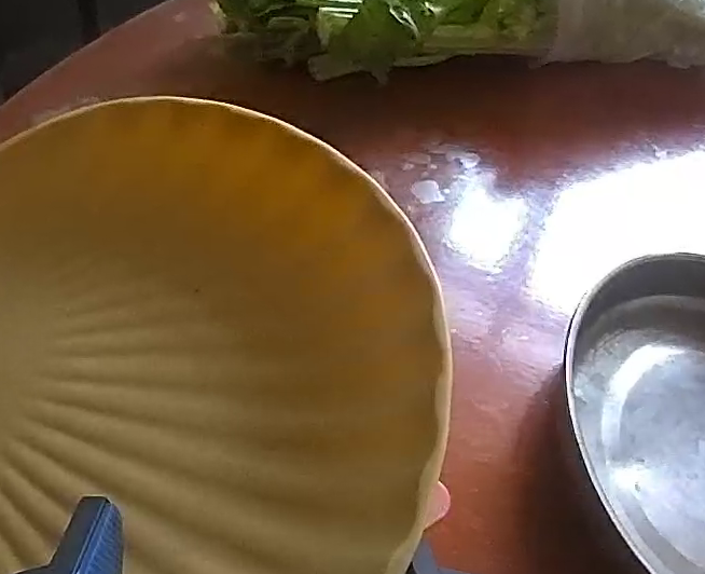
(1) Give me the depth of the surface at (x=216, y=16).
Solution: 357 mm
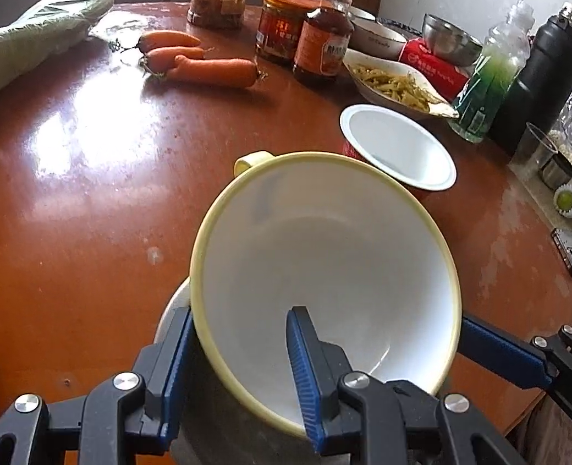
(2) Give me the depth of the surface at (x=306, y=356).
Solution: 91 mm
